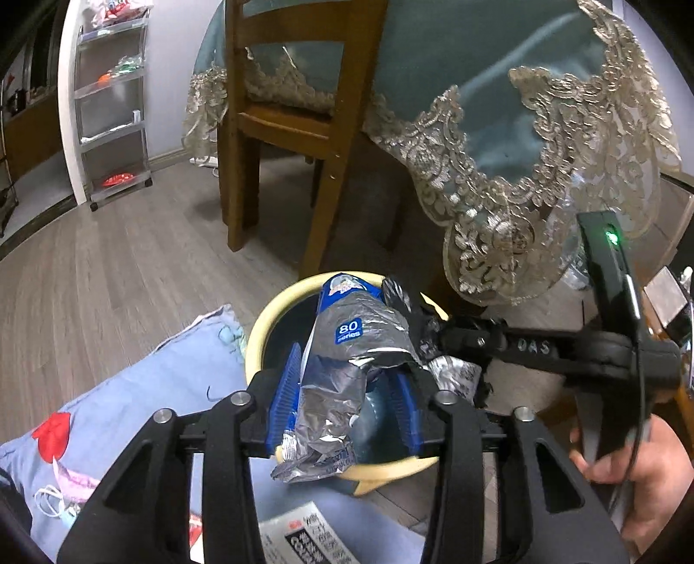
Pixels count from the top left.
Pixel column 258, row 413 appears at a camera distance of 7.3 cm.
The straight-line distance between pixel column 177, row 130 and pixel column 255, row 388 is 154.8 cm.
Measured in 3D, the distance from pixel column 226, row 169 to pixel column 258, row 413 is 76.5 cm.
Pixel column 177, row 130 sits 104.8 cm from the camera.
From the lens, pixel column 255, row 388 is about 8.5 cm away.
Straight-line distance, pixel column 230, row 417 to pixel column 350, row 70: 39.9 cm.
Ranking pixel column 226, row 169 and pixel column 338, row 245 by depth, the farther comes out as pixel column 338, row 245.
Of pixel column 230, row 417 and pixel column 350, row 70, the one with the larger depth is pixel column 350, row 70.
